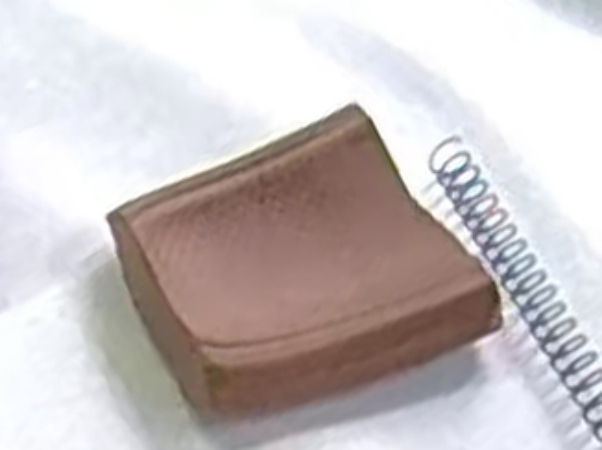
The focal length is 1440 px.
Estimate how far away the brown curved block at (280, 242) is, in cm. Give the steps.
Edge pixels: (166, 368), (458, 239)
Physical span ≈ 9.2 cm
Span in pixels = √((458 − 166)² + (368 − 239)²) = 319 px
Depth = focal length × physical span ÷ span in pixels = 1440 × 9.2 ÷ 319 = 41.5 cm
